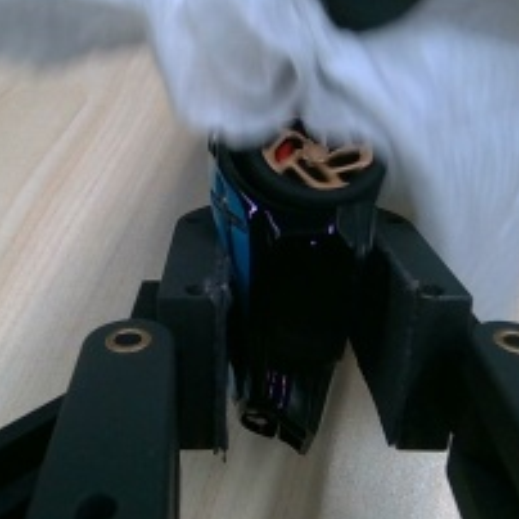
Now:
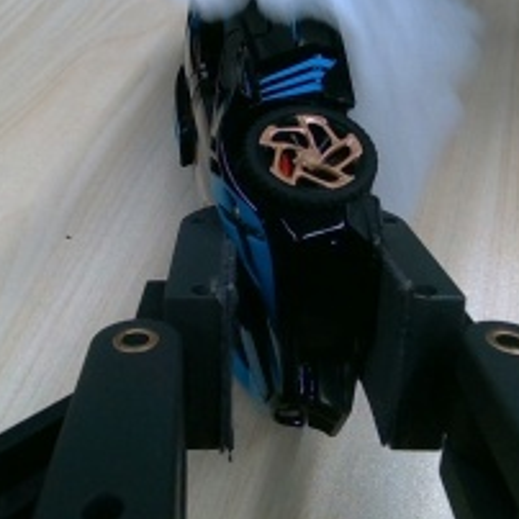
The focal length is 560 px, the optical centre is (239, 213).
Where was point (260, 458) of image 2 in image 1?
out of view
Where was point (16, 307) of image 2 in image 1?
out of view
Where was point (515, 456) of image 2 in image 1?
on the gripper
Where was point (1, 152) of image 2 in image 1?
out of view
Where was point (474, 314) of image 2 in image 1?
hidden
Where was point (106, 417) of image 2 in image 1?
on the gripper
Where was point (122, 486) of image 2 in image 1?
on the gripper
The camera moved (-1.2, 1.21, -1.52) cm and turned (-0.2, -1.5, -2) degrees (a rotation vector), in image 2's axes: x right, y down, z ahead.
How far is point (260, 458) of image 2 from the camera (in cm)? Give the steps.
Match in image 1: out of view, so can't triangulate
Depth by eye ≈ 12.4 cm
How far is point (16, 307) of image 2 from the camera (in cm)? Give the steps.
Match in image 1: out of view, so can't triangulate
Depth by eye ≈ 14.7 cm
